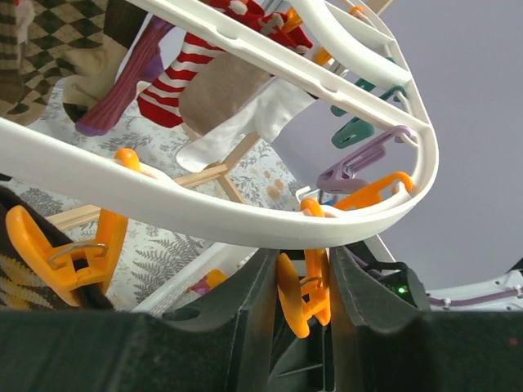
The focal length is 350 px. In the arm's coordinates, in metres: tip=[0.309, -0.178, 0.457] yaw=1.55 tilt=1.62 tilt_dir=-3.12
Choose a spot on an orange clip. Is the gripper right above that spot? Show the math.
Orange clip: at (292, 304)
Spot straight below the gripper: (303, 243)
Gap right in the image ≈ 0.000 m
Gap up in the image ≈ -0.025 m
Image right, in the arm's axes = (cos(yaw), sin(yaw)) = (cos(1.55), sin(1.55)) = (0.021, 1.000)
Image up, in the arm's axes = (-sin(yaw), cos(yaw)) = (-1.000, 0.021)
Move = gap right * image right + gap up * image up = 0.000 * (0.021, 1.000) + (-0.025) * (-1.000, 0.021) = (0.025, -0.001) m
Goal = tip + move = (0.309, -0.178) + (0.025, -0.001) = (0.334, -0.179) m
Length of the move = sqrt(0.025^2 + (-0.001)^2) = 0.025 m
Lined up (within 0.02 m)? 0.025 >= 0.02, so no
